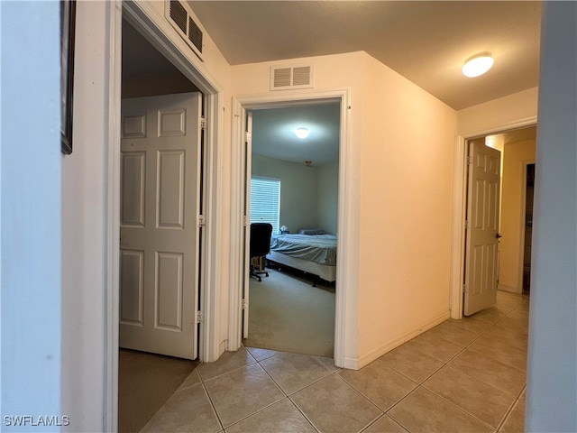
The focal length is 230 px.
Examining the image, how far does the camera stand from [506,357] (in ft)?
6.24

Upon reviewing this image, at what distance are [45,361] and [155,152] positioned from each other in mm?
1744

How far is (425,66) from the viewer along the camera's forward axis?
6.15 ft

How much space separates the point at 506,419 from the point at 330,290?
242cm

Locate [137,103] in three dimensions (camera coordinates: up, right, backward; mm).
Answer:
(892, -1191, -1814)

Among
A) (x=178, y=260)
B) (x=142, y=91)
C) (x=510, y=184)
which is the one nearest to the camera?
(x=178, y=260)

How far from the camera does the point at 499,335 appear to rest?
89.3 inches

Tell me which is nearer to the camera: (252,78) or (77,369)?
(77,369)

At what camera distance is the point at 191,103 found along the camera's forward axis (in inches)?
68.4

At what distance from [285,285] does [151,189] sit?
270 centimetres

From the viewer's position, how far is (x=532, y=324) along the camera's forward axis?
47cm

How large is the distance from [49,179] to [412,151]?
2425 millimetres

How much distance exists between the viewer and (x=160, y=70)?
2.01 metres

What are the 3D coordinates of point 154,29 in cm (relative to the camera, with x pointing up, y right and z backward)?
(93, -66, -114)

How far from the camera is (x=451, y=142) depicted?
2562 mm

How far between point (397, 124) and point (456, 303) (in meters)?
2.10

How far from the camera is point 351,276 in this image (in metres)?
1.75

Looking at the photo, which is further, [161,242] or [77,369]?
[161,242]

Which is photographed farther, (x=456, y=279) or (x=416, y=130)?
(x=456, y=279)

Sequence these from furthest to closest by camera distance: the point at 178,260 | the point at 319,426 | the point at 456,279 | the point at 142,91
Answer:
the point at 456,279
the point at 142,91
the point at 178,260
the point at 319,426

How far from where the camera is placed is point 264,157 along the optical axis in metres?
5.61

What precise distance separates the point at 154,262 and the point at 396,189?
82.2 inches

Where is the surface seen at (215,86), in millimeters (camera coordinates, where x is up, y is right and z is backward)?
(953, -538, -1684)
